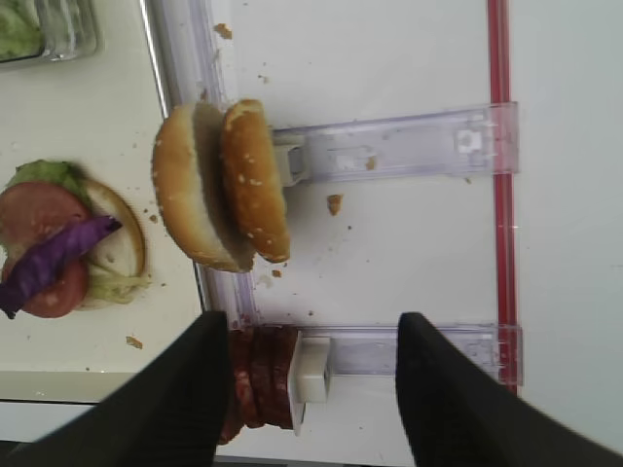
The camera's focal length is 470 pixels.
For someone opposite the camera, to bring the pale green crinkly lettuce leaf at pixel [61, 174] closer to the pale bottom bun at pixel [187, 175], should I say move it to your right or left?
left
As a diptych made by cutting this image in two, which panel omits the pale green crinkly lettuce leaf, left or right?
right
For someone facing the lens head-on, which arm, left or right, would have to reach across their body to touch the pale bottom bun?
left
